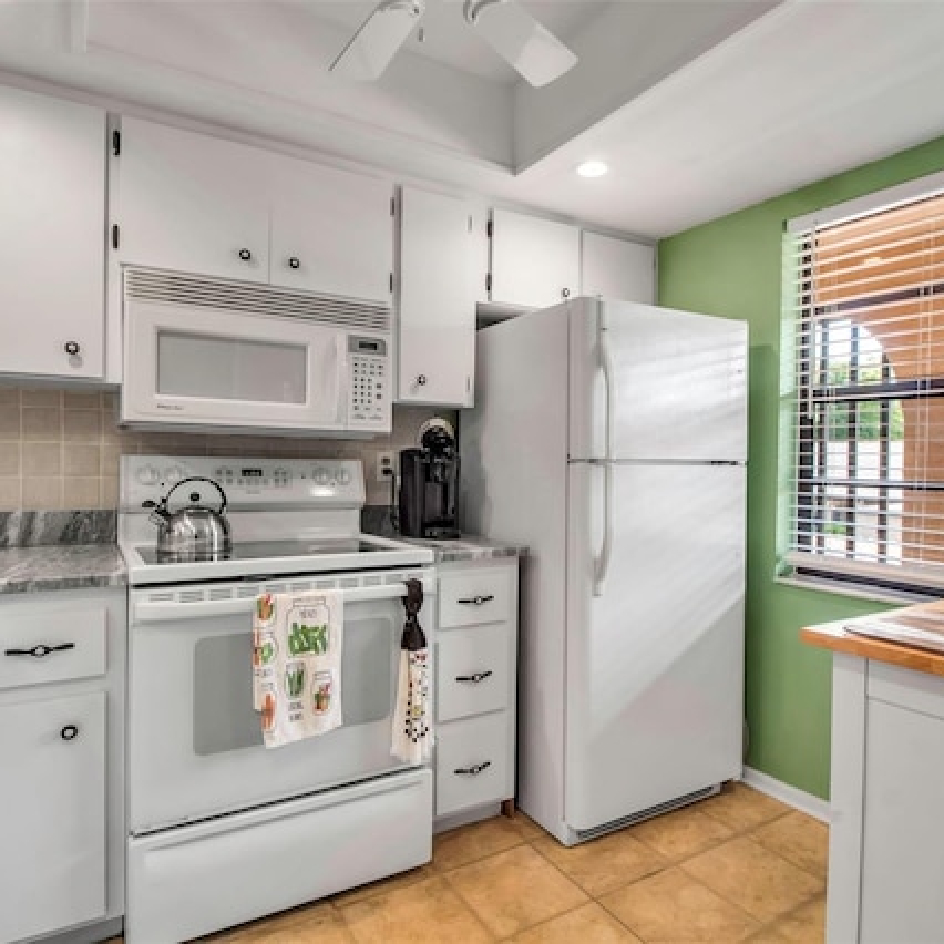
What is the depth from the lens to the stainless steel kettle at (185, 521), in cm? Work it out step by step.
Edge pixels: (142, 503), (228, 503)
Actual size across the view ≈ 24.5 cm
Apparent size = 228 - 142 = 86 px
Focal length ≈ 670 px
Depth = focal length × actual size / apparent size = 670 × 24.5 / 86 = 190.9 cm
